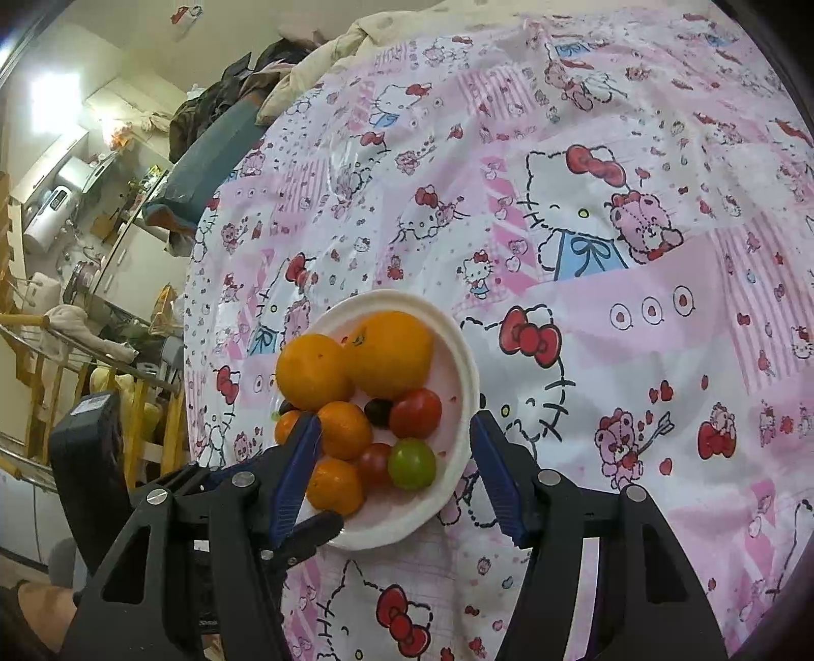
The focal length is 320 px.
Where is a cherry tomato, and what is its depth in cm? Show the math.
Pixel: (416, 412)
Edge pixels: (390, 412), (441, 414)
Span in pixels = sqrt((441 - 390)^2 + (414 - 412)^2) = 51 px
Physical span: about 3.3 cm
Distance = focal length * physical span / span in pixels = 320 * 3.3 / 51 = 20.7 cm
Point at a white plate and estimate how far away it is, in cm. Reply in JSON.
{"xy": [391, 515], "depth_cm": 18.1}
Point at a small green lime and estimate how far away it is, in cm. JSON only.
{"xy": [411, 464], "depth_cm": 17.6}
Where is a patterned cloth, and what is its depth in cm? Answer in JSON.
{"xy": [606, 182], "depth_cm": 17.5}
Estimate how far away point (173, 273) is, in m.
2.089
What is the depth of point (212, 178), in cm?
46.0
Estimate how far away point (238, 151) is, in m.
0.530
